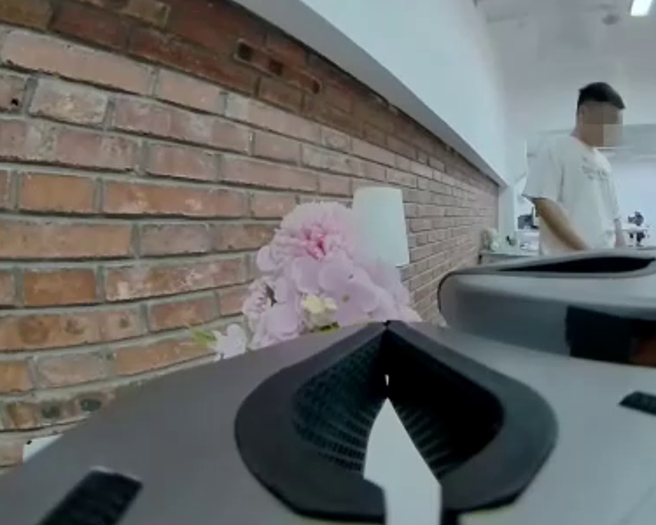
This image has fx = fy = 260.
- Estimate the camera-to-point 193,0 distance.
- 30.2 cm
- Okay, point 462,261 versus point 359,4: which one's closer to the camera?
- Point 359,4
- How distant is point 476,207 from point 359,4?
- 179.6 cm
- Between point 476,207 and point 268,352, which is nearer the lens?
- Point 268,352
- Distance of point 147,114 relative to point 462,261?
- 172.2 cm
